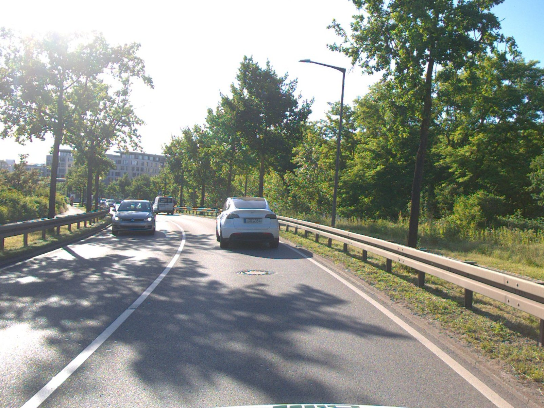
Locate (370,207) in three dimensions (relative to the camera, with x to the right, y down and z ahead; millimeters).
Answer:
(7454, 286, 41557)

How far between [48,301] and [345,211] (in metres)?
34.9

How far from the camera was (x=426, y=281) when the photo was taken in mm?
10332

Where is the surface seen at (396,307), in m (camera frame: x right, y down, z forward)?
(1.82, 1.44, 7.98)

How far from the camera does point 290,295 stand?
352 inches

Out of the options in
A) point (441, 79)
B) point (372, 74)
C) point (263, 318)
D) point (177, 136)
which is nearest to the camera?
point (263, 318)

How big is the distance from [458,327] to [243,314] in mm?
2776

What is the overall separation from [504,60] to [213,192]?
68.2m

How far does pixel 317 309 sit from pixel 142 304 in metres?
2.59

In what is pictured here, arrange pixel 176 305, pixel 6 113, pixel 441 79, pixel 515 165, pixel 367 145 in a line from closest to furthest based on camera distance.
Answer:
pixel 176 305
pixel 441 79
pixel 6 113
pixel 515 165
pixel 367 145

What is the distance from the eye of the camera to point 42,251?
15651mm

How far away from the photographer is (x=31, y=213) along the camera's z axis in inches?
1245

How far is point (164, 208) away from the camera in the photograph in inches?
2323

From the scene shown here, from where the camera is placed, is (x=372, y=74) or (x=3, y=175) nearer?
(x=372, y=74)

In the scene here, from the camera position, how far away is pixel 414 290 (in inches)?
360

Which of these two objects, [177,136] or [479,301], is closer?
[479,301]

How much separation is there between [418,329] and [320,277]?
459 centimetres

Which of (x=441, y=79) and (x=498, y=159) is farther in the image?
(x=498, y=159)

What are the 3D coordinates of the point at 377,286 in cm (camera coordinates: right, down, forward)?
(186, 139, 963)

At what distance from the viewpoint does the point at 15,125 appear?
2147 cm

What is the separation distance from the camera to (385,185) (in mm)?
41714

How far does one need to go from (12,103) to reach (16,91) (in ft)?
2.01

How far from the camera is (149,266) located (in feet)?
42.2
